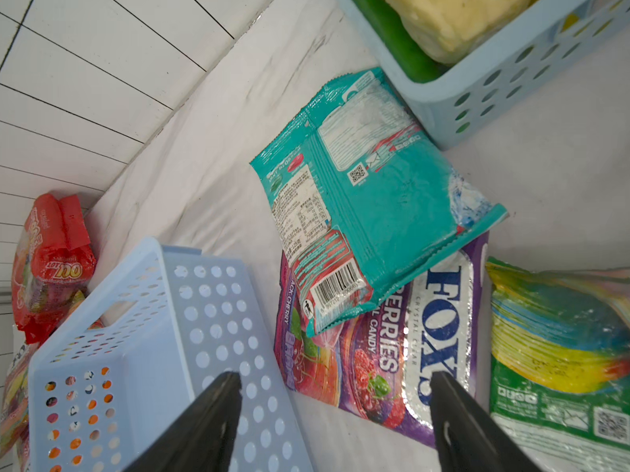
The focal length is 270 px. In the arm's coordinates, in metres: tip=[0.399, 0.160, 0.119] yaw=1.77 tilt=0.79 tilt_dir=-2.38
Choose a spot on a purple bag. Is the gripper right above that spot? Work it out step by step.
Purple bag: pixel (376, 358)
Where the gripper would land: (395, 346)
Gap right in the image ≈ -0.014 m
Gap up in the image ≈ -0.007 m
Image right, in the arm's axes = (cos(yaw), sin(yaw)) = (cos(1.77), sin(1.77)) = (-0.198, 0.980)
Image up, in the arm's axes = (-sin(yaw), cos(yaw)) = (-0.980, -0.198)
Move = gap right × image right + gap up × image up = -0.014 × (-0.198, 0.980) + (-0.007) × (-0.980, -0.198) = (0.010, -0.012) m
Goal = tip + move = (0.399, 0.160) + (0.010, -0.012) = (0.409, 0.148) m
Length of the move = √(0.010² + (-0.012)²) = 0.016 m
Lined up (within 0.02 m)? 0.016 < 0.02, so yes
